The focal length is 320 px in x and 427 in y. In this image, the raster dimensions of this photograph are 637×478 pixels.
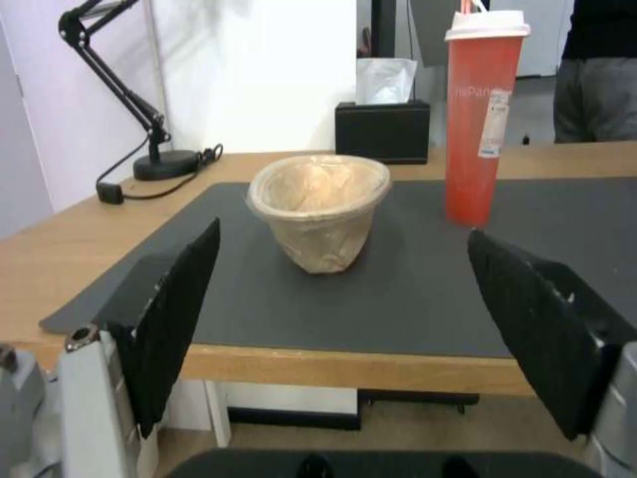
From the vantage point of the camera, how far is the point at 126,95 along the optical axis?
27.12 inches

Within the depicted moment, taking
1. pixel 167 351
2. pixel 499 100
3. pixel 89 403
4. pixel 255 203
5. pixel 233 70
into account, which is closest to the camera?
pixel 89 403

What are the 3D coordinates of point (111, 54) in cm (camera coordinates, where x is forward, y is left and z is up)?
(83.0, 53.7, 36.1)

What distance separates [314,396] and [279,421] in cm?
15.5

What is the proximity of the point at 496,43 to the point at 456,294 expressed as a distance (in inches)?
8.25

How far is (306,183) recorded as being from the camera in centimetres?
41.9

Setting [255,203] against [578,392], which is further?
[255,203]

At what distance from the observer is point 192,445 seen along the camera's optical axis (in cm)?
112.4

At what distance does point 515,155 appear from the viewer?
0.709 m

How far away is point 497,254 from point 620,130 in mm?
1189

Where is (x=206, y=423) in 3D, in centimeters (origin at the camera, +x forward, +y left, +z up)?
(117.0, 40.8, -50.0)

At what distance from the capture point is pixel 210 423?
116.5cm

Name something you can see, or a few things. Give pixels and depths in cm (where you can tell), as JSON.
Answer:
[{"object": "cup", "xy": [481, 120], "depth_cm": 37.1}, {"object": "beige bowl", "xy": [318, 206]}]

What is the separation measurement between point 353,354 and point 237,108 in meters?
0.742

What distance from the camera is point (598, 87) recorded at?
0.963 metres

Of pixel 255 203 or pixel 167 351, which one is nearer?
pixel 167 351

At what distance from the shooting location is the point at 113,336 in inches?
3.08

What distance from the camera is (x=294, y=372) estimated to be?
26.0cm
